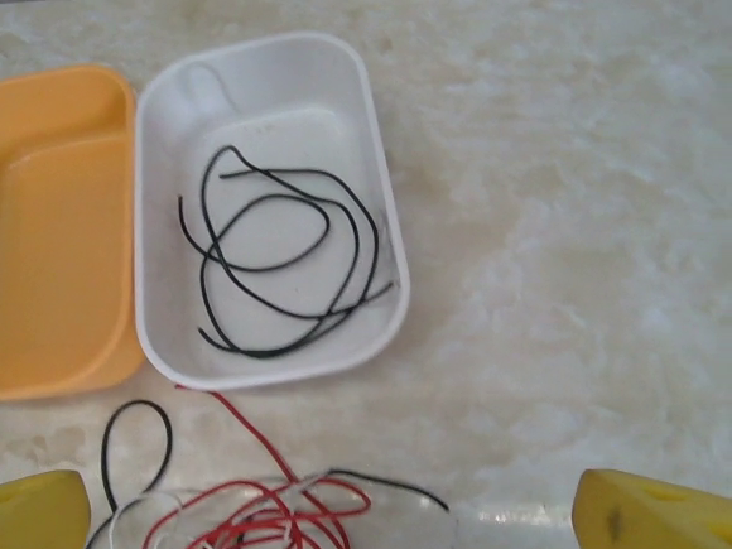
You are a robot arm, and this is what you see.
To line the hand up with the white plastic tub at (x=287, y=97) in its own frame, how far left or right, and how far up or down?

left 3.2 cm and up 5.2 cm

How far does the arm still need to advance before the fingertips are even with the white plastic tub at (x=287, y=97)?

approximately 35.7 cm

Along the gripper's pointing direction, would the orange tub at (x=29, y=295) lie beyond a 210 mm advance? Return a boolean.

true

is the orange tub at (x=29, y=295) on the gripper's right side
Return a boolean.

false

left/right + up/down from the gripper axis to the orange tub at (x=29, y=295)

left 23.0 cm and down 8.5 cm

